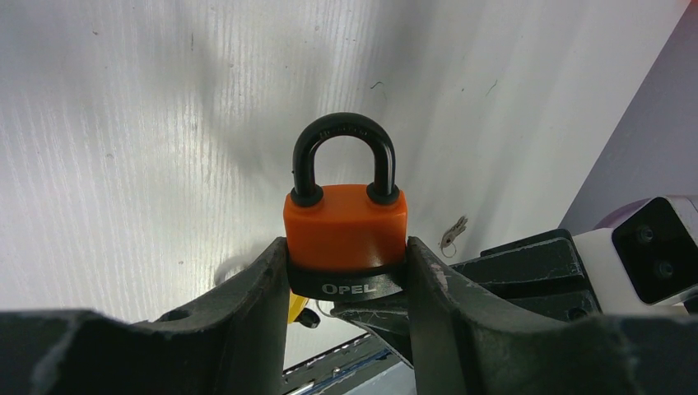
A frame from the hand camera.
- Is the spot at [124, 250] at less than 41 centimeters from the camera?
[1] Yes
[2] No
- 1
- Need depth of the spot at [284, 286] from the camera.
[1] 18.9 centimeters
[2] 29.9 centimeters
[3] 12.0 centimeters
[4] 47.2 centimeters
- 3
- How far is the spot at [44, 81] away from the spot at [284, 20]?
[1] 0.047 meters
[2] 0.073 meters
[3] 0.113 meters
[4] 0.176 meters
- 3
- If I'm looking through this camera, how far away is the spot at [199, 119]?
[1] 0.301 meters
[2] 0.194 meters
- 2
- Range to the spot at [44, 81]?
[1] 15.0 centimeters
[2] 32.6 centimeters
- 1
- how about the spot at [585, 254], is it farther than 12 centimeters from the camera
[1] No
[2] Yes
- 2
